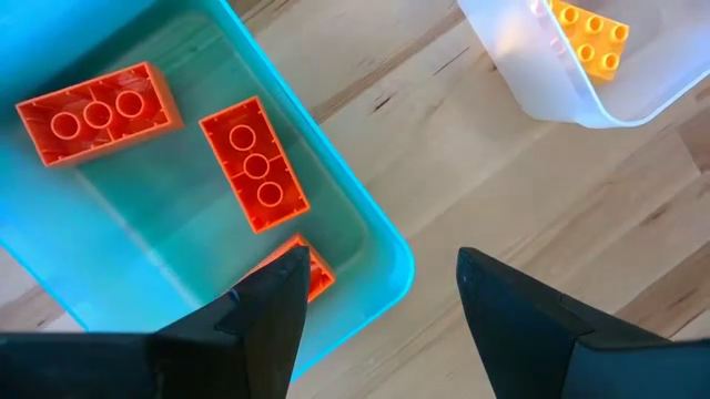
Please estimate the fingertips' distance from the orange block @ (109, 112).
6.5 inches
Please estimate the fingertips' distance from the teal bin @ (127, 232).
6.7 inches
Please estimate the fingertips' distance from the red-orange block @ (242, 139).
4.5 inches
Please estimate the fingertips' distance from the yellow-orange block @ (597, 34).
7.6 inches
